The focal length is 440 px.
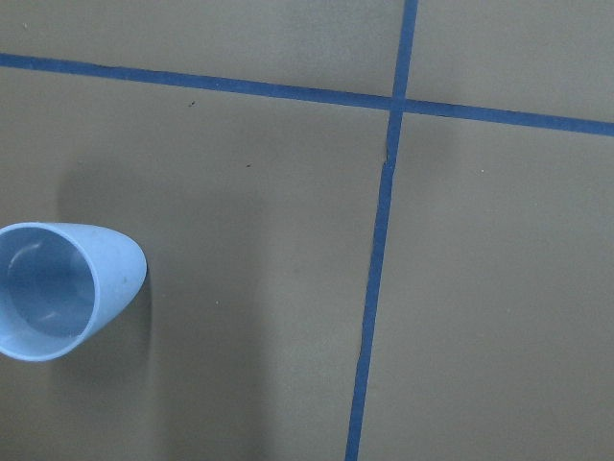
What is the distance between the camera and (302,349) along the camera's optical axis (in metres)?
0.360

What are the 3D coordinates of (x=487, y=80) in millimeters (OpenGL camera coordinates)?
(139, 115, -342)

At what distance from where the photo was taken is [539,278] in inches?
13.87

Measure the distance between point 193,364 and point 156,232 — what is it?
0.111 metres

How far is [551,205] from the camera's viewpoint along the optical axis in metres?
0.348

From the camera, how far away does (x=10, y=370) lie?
364 mm

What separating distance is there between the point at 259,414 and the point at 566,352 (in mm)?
254

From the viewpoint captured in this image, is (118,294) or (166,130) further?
(166,130)

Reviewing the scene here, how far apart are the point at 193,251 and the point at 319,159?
0.408 feet

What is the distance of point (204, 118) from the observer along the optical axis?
0.347 m

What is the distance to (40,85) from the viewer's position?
347 millimetres

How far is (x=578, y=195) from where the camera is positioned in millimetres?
348

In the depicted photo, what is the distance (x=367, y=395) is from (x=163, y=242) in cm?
20.6

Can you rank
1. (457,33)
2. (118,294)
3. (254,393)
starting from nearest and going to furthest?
(118,294)
(457,33)
(254,393)

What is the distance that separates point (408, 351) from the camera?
0.358 meters

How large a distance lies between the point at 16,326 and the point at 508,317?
35.2 centimetres

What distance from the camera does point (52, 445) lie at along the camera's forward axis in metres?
0.368

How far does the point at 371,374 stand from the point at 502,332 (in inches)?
4.32

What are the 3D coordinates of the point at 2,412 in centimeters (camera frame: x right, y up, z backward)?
(-25.4, -15.3, -36.7)

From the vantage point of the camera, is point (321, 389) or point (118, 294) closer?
point (118, 294)

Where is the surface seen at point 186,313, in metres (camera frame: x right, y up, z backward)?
(-0.098, -0.068, -0.359)

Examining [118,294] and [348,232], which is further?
[348,232]

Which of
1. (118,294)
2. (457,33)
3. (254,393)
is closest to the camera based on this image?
(118,294)
